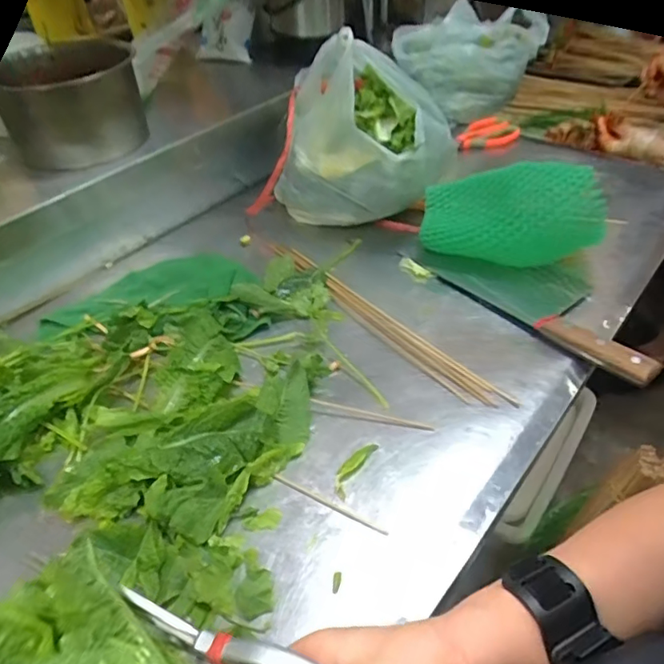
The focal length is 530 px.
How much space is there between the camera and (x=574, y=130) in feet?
3.339

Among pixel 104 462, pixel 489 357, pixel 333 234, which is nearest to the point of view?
pixel 104 462

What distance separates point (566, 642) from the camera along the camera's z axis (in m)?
0.277

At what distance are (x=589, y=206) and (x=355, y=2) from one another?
0.752m

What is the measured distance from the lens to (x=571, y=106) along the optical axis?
4.008ft

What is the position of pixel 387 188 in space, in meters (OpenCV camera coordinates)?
(0.074, -0.192, 0.712)

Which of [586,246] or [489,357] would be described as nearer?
[489,357]

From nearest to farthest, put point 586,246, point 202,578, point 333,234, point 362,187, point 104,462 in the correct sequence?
point 202,578
point 104,462
point 586,246
point 362,187
point 333,234

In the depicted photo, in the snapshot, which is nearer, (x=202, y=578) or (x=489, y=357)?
(x=202, y=578)

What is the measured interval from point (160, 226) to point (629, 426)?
3.678 ft

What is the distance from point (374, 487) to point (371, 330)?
21.7 centimetres

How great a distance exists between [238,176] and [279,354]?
1.452 feet

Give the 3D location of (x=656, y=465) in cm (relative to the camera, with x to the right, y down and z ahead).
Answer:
(47.5, 19.5, 78.0)

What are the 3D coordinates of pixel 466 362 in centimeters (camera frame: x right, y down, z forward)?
(14.4, 3.3, 56.8)

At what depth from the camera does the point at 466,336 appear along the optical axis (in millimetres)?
606

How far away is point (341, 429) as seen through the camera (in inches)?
20.71

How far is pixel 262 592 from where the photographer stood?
39.5 centimetres

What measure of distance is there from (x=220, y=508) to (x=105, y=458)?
11.7cm

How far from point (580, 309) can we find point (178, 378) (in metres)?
0.454

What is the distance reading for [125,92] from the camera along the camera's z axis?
719 millimetres

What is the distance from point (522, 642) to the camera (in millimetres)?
274

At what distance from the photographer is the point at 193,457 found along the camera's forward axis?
46.2 centimetres

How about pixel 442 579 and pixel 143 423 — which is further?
pixel 143 423
